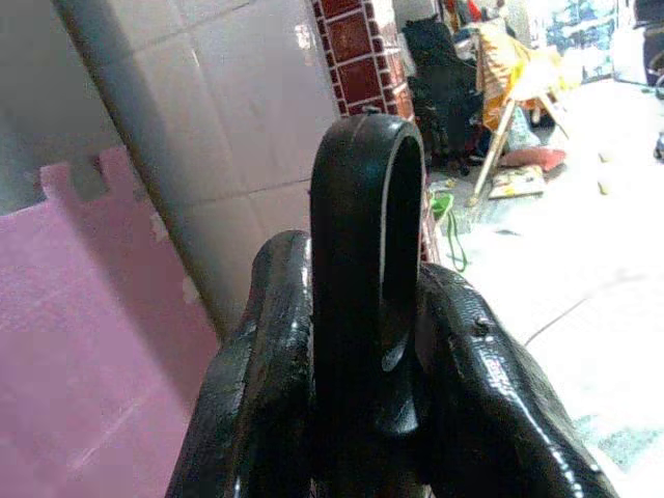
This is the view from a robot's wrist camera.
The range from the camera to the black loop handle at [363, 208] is 2.5 in.
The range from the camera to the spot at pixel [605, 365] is 42.1 in.
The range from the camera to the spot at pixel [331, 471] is 2.7 in.
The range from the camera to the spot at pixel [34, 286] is 16.8 in.
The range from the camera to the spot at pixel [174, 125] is 25.4 in.
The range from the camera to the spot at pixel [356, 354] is 2.5 in.
